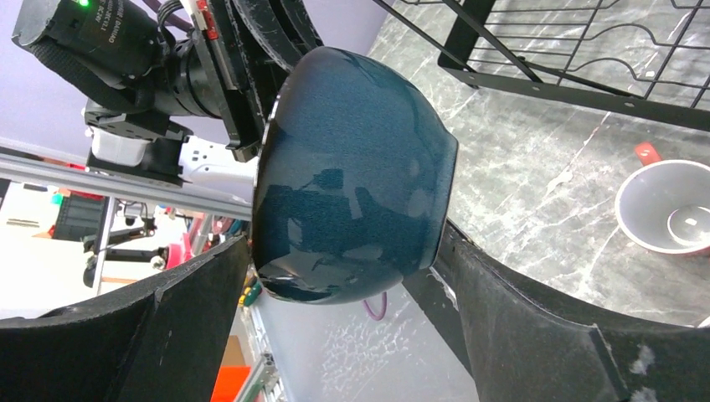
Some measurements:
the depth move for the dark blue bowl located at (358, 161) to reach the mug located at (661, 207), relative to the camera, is farther
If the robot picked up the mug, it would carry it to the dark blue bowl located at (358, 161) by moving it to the left in the frame.
